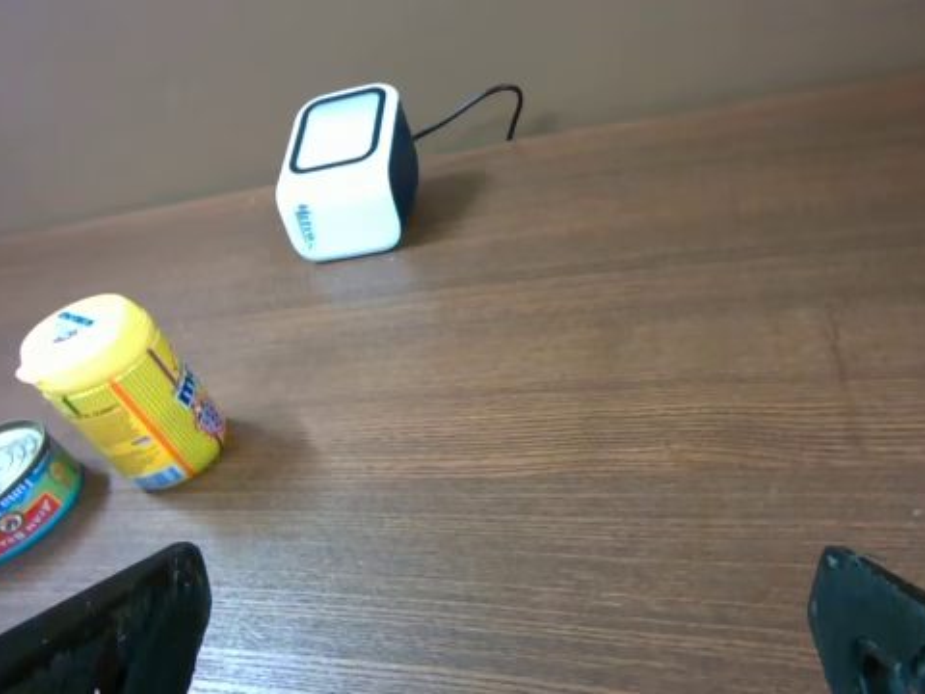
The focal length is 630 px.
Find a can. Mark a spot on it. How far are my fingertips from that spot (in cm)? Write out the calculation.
Where the fingertips would meet: at (509, 574), depth ≈ 9.5 cm
Can: at (103, 367), depth ≈ 27.6 cm
Forward = object depth - fingertip depth = 27.6 - 9.5 = 18.1 cm
Right of the fingertips ≈ -18.1 cm
Down from the fingertips ≈ -2.5 cm
Straight-line distance = √(forward² + right² + down²) = √(18.1² + (-18.1)² + (-2.5)²) = 25.7 cm
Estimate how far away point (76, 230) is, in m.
0.690
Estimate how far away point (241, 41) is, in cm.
56.9
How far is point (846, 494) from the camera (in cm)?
23.3
